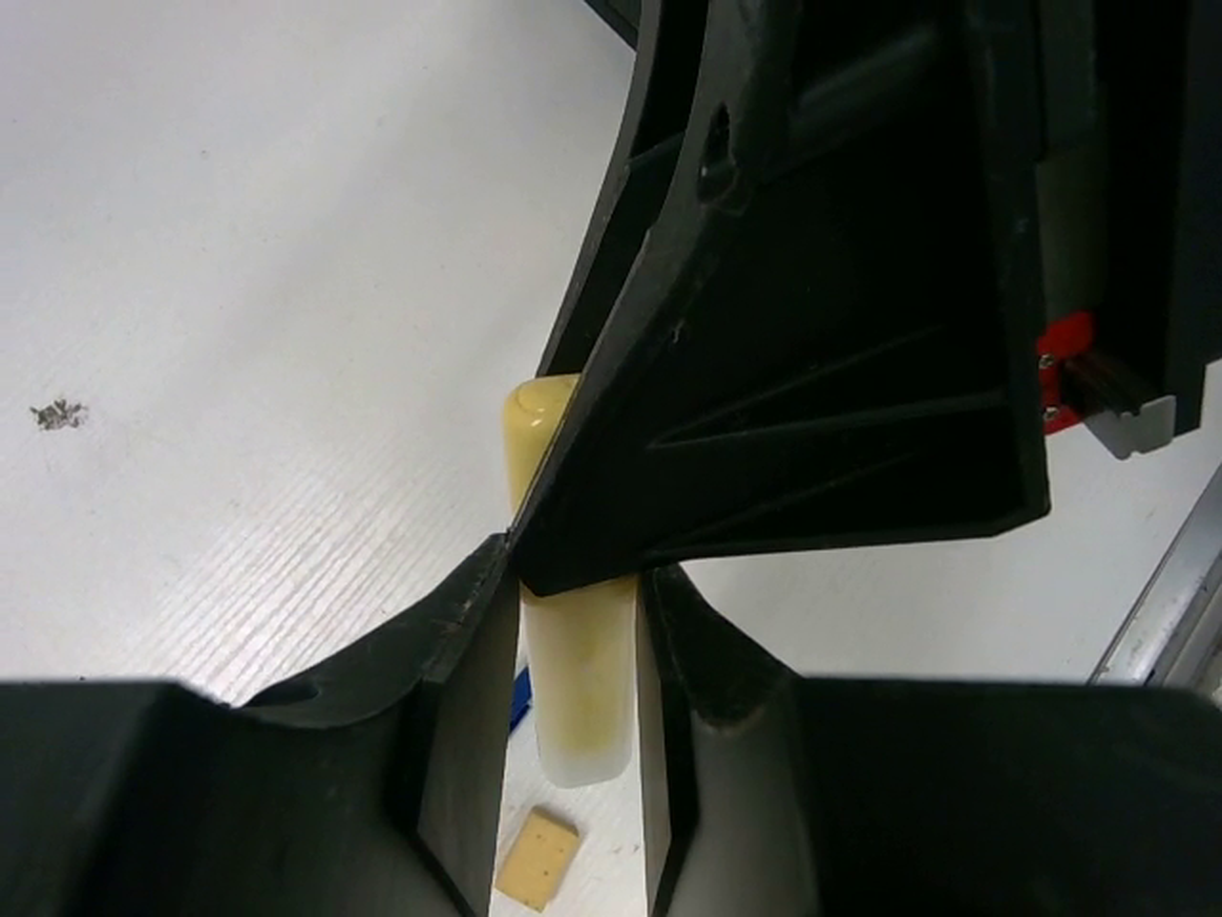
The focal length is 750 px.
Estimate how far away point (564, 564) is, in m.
0.123
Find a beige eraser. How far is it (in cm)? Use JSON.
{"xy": [531, 870], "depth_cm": 29.5}
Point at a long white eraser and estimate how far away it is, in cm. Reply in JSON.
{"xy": [583, 629], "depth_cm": 15.6}
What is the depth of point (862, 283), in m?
0.089
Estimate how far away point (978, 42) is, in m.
0.062
